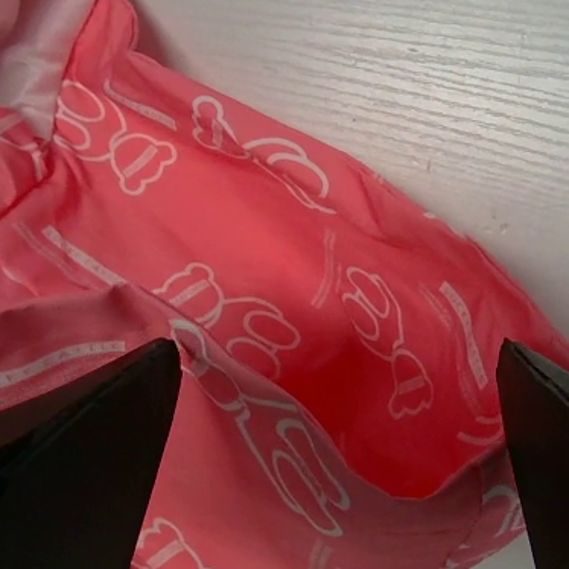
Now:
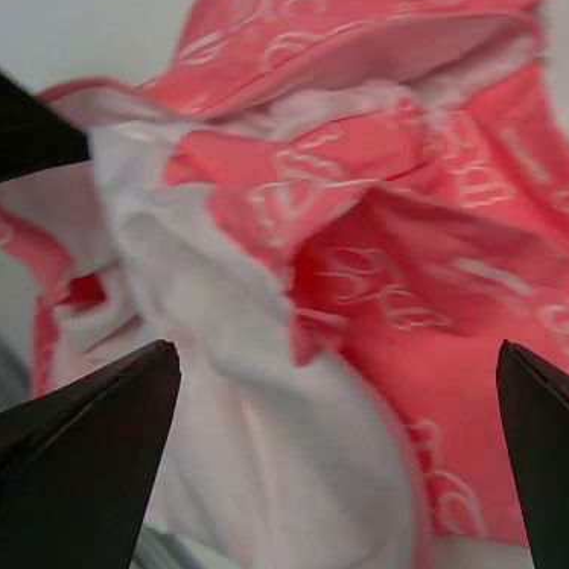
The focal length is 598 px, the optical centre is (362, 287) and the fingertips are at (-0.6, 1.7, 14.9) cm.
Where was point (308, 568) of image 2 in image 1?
out of view
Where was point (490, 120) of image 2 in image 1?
[95, 78]
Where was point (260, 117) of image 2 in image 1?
out of view
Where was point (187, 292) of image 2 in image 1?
out of view
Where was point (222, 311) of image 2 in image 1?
out of view
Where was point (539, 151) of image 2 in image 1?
[141, 92]
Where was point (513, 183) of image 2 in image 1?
[165, 137]
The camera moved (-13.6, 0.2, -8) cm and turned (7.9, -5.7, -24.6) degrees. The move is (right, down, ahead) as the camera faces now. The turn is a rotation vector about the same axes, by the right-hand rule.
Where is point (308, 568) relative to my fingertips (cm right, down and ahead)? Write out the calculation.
In image 1: out of view, so can't triangulate
Estimated depth: about 34.5 cm
Right of the camera = (x - centre x) * depth / focal length = (308 - 362) * 34.5 / 598 = -3.1 cm
Down from the camera = (y - centre y) * depth / focal length = (568 - 287) * 34.5 / 598 = 16.2 cm
From the fingertips = (right, down, depth) - fingertips = (-3.1, 16.2, 34.5) - (-0.6, 1.7, 14.9) = (-2.5, 14.5, 19.6) cm
Between the fingers? no
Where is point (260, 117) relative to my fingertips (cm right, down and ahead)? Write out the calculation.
In image 1: out of view, so can't triangulate
Estimated depth: about 35.7 cm
Right of the camera = (x - centre x) * depth / focal length = (260 - 362) * 35.7 / 598 = -6.1 cm
Down from the camera = (y - centre y) * depth / focal length = (117 - 287) * 35.7 / 598 = -10.1 cm
From the fingertips = (right, down, depth) - fingertips = (-6.1, -10.1, 35.7) - (-0.6, 1.7, 14.9) = (-5.5, -11.8, 20.8) cm
Between the fingers? no
